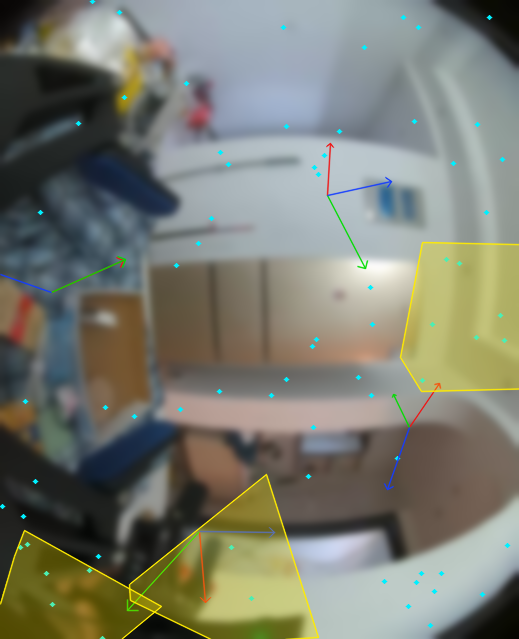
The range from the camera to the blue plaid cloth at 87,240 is 0.298 metres.
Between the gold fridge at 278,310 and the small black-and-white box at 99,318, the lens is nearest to the small black-and-white box.
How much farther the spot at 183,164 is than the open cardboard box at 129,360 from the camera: 1.047 metres.
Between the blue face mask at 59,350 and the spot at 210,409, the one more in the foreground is the blue face mask at 59,350.
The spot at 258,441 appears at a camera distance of 1.480 metres.
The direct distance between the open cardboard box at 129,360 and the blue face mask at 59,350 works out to 0.209 metres.
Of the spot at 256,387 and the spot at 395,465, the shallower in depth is the spot at 256,387.
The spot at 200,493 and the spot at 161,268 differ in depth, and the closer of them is the spot at 200,493.
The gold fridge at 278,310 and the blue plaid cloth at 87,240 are 0.936 metres apart.
